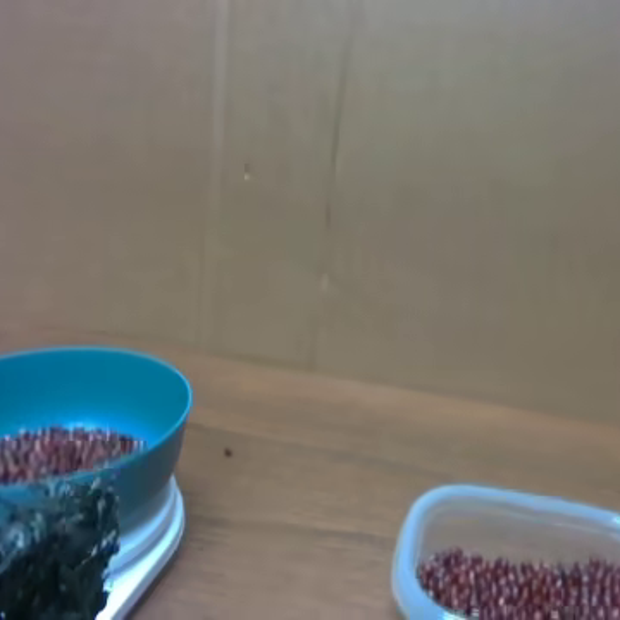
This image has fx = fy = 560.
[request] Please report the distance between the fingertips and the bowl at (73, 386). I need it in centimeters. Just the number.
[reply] 39.2
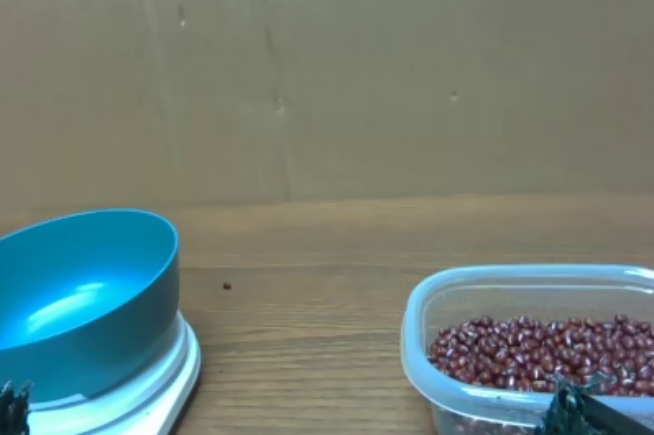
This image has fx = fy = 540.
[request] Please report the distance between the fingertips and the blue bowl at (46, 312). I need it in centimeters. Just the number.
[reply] 36.1
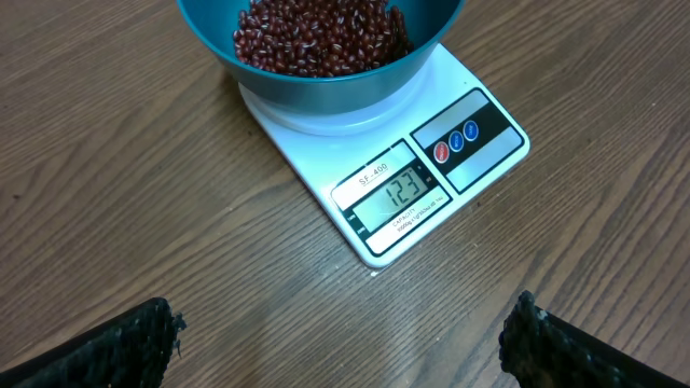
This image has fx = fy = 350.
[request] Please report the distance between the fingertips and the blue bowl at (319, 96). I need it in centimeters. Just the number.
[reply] 12.7
